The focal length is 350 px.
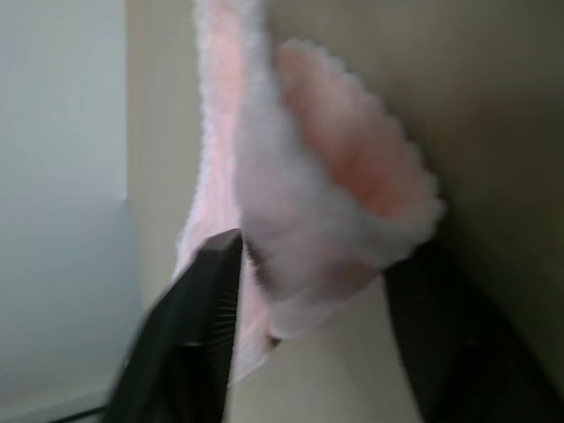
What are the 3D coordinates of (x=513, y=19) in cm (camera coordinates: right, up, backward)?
(4.5, 3.6, -6.7)

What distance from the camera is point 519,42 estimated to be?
0.219 ft

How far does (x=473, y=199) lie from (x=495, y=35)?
0.108 feet

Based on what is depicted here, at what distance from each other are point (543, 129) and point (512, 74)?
0.041 ft

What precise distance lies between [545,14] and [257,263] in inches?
3.05

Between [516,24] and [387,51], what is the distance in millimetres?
25

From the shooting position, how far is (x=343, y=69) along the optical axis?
9.0 cm

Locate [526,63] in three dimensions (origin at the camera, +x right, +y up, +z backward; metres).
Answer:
(0.047, 0.028, -0.066)

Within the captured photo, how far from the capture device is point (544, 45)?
2.52 inches

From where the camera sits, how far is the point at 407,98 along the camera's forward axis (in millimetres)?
79

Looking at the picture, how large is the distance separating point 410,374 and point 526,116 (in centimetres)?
5.7

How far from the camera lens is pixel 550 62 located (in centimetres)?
6.3

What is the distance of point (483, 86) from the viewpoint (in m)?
0.072

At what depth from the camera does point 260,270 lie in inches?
3.56

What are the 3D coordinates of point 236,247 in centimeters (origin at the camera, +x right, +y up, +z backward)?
(-1.0, -0.9, -8.0)

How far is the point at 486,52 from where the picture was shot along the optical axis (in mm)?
71

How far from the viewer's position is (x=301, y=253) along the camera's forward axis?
0.255ft
